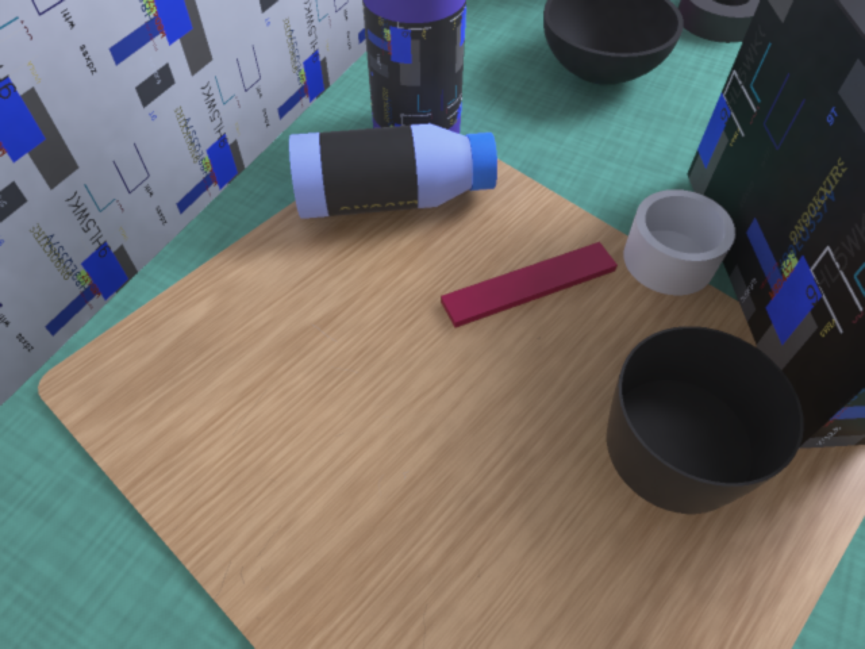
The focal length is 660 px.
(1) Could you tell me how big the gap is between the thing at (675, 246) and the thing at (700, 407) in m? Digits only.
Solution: 0.050
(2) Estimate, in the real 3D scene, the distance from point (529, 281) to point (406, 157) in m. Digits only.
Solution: 0.088
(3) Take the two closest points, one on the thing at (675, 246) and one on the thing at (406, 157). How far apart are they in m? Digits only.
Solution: 0.074
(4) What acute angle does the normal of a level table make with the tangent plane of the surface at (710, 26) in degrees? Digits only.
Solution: 0
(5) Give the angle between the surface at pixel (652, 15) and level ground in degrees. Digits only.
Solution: 70
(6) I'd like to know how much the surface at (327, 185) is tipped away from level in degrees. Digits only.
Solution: 63
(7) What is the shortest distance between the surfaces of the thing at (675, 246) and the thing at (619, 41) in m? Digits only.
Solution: 0.103
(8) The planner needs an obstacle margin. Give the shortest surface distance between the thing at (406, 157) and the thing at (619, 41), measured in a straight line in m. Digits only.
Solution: 0.090
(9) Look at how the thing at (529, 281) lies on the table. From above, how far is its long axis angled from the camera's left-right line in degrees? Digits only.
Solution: 23
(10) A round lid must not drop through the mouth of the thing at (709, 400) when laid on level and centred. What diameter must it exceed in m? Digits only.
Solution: 0.067
